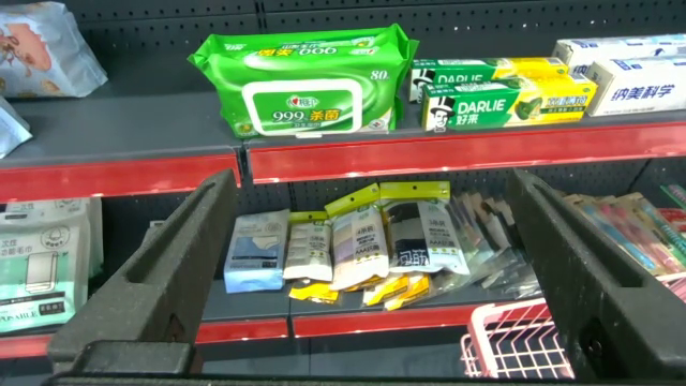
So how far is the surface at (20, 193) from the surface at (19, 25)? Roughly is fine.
20 cm

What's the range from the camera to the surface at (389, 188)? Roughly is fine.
80 cm

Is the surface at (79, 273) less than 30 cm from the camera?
nope

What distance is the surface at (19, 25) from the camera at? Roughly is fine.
43 cm

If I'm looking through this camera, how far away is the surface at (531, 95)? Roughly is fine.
39 cm

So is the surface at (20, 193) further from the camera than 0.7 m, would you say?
nope

